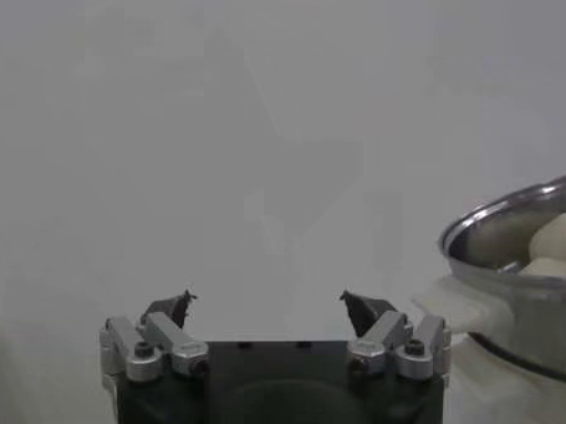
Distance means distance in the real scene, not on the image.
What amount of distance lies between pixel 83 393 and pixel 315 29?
720 millimetres

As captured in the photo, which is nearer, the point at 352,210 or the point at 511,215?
the point at 511,215

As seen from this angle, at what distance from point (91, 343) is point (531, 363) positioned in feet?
2.079

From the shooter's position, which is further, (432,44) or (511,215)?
(432,44)

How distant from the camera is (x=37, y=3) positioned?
0.581 meters

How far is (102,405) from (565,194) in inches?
29.45

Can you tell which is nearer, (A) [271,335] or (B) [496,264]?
(B) [496,264]

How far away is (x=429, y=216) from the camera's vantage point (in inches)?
27.35

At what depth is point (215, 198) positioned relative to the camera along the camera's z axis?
655 millimetres

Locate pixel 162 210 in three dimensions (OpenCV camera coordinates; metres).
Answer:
(-0.196, -0.002, 0.649)

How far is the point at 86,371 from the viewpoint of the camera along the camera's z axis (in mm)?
680

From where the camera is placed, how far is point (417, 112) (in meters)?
0.664

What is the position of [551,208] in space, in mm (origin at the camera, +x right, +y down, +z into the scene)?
(279, -4, 451)

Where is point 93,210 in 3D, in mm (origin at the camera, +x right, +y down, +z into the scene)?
(-306, -2, 637)

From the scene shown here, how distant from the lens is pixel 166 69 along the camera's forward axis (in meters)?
0.616

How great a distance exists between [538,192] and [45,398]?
800mm

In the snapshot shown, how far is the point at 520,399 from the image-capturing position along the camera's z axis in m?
0.310

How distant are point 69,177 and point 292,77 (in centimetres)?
38.8

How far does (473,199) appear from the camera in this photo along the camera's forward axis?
696 millimetres

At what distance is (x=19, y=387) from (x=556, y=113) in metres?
1.003

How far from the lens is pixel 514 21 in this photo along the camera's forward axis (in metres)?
0.655
